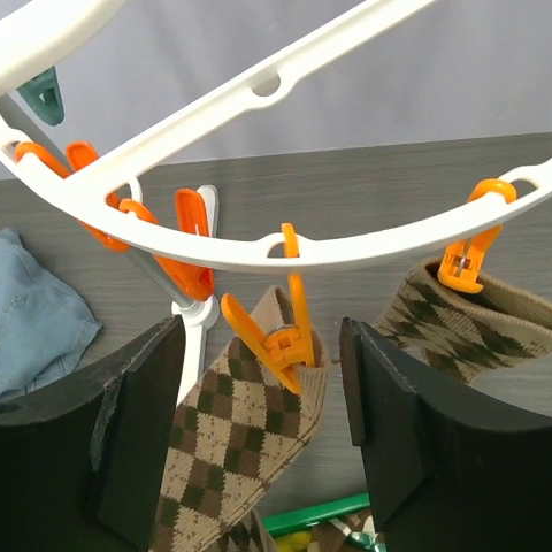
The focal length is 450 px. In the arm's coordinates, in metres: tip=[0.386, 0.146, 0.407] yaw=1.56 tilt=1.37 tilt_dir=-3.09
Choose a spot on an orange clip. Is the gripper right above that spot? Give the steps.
Orange clip: pixel (283, 347)
Spot straight below the gripper: (299, 378)
Error right in the image ≈ -0.003 m
Error up in the image ≈ 0.009 m
Image right, in the arm's axes = (cos(yaw), sin(yaw)) = (cos(1.56), sin(1.56)) = (0.011, 1.000)
Image up, in the arm's axes = (-sin(yaw), cos(yaw)) = (-1.000, 0.011)
Move = error right × image right + error up × image up = -0.003 × (0.011, 1.000) + 0.009 × (-1.000, 0.011) = (-0.009, -0.003) m
Target = tip + move = (0.386, 0.146) + (-0.009, -0.003) = (0.377, 0.143) m
Length of the move = √((-0.009)² + (-0.003)²) = 0.009 m
Lined up (within 0.02 m)? 0.009 < 0.02, so yes
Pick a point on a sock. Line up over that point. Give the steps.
Sock: pixel (239, 430)
Spot straight below the gripper: (299, 378)
Error right in the image ≈ -0.035 m
Error up in the image ≈ -0.018 m
Image right, in the arm's axes = (cos(yaw), sin(yaw)) = (cos(1.56), sin(1.56)) = (0.011, 1.000)
Image up, in the arm's axes = (-sin(yaw), cos(yaw)) = (-1.000, 0.011)
Move = error right × image right + error up × image up = -0.035 × (0.011, 1.000) + (-0.018) × (-1.000, 0.011) = (0.018, -0.035) m
Target = tip + move = (0.386, 0.146) + (0.018, -0.035) = (0.404, 0.111) m
Length of the move = √(0.018² + (-0.035)²) = 0.039 m
Lined up before moving (within 0.02 m)? 0.039 ≥ 0.02, so no
